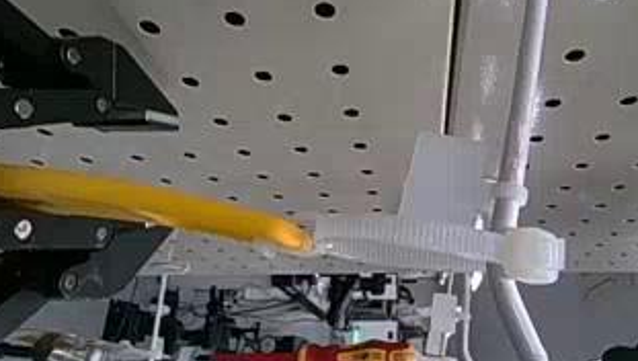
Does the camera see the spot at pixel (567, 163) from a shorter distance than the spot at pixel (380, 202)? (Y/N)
Y

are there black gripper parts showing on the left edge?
Yes, black gripper parts with screws show on the left edge.

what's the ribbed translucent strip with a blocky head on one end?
It's a plastic zip tie.

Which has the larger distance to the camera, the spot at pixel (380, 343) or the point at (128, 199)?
the spot at pixel (380, 343)

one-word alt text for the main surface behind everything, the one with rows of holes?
Pegboard

